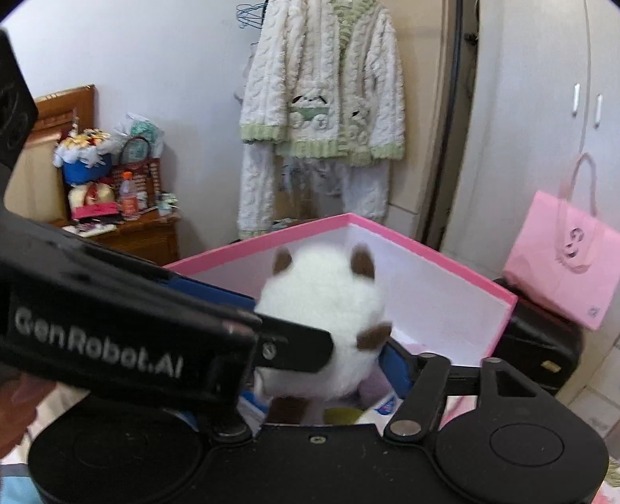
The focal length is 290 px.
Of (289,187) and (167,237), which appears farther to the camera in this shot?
(289,187)

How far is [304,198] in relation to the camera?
1527 mm

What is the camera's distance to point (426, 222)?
71.7 cm

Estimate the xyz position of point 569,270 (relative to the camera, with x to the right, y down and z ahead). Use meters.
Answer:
(0.632, 0.029, 0.515)

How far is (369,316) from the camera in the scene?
111mm

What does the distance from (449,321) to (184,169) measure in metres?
1.311

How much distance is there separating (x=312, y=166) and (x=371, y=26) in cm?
69.3

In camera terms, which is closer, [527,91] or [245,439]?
[245,439]

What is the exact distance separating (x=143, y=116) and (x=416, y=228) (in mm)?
1239

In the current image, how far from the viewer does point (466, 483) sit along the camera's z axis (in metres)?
0.033

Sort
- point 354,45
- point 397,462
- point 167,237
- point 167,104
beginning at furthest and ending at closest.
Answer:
point 167,104, point 167,237, point 354,45, point 397,462

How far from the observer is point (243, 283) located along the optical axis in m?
0.263

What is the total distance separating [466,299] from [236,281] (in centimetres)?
21.3

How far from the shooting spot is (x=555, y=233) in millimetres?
554

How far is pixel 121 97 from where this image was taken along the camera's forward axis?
936 mm

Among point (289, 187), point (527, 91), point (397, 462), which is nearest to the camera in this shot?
point (397, 462)

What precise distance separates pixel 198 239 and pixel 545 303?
4.826 ft

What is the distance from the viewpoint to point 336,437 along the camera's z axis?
52 mm

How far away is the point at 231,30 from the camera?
1.050m

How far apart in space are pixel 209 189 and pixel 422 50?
3.698 ft

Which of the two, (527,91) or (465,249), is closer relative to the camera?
(527,91)

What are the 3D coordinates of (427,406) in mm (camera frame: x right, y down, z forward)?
(28, 37, 61)

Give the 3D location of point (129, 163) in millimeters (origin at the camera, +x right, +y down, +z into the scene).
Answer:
(-721, -366, 992)
